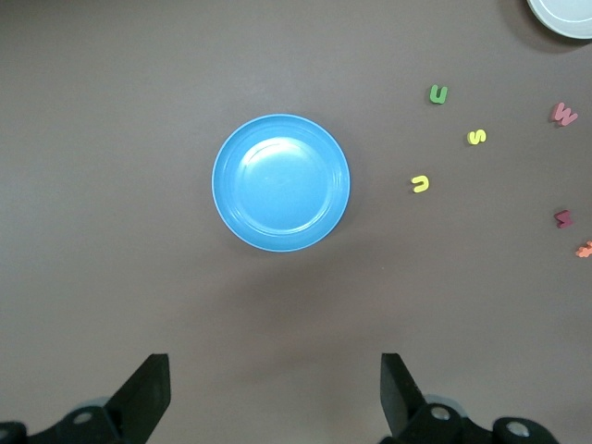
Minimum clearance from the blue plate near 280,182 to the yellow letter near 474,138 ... 19 centimetres
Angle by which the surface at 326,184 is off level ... 8°
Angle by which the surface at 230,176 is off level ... 17°
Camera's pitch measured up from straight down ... 11°
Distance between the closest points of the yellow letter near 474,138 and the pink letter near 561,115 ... 10 centimetres
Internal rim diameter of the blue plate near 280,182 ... 19 centimetres
